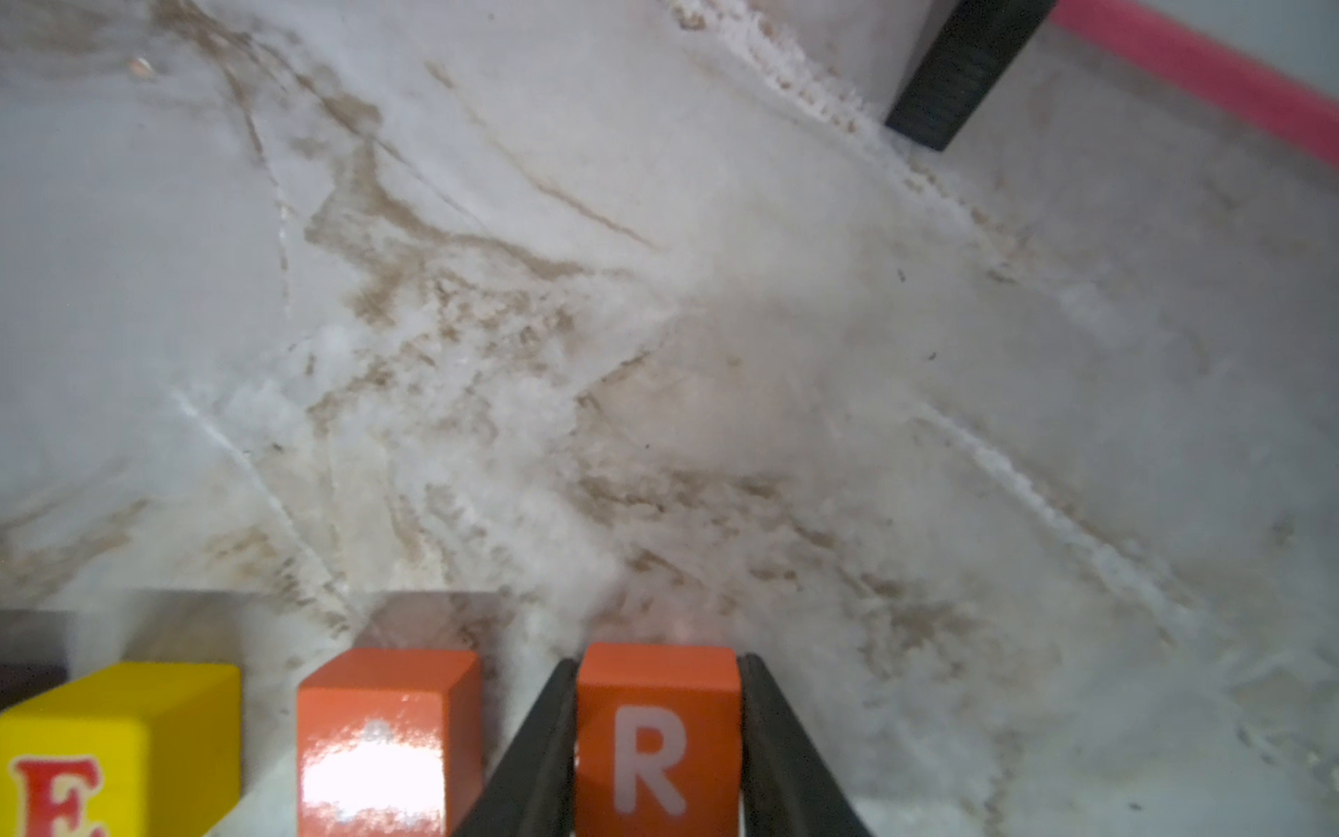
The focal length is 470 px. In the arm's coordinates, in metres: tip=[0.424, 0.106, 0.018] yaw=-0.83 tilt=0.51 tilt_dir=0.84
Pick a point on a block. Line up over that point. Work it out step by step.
Block: at (384, 725)
Spot straight below the gripper: (662, 684)
Gap right in the picture ≈ -0.050 m
Gap up in the picture ≈ -0.003 m
Picture right, in the arm's axes = (cos(yaw), sin(yaw)) = (cos(-0.83), sin(-0.83)) = (0.675, -0.738)
Picture up, in the arm's axes = (-sin(yaw), cos(yaw)) = (0.738, 0.675)
Move = gap right × picture right + gap up × picture up = -0.050 × (0.675, -0.738) + (-0.003) × (0.738, 0.675) = (-0.036, 0.035) m
Target = tip + move = (0.424, 0.106) + (-0.036, 0.035) = (0.388, 0.141) m
Distance to move = √((-0.036)² + 0.035²) = 0.050 m
Lined up to begin with (within 0.02 m)? 0.050 ≥ 0.02, so no
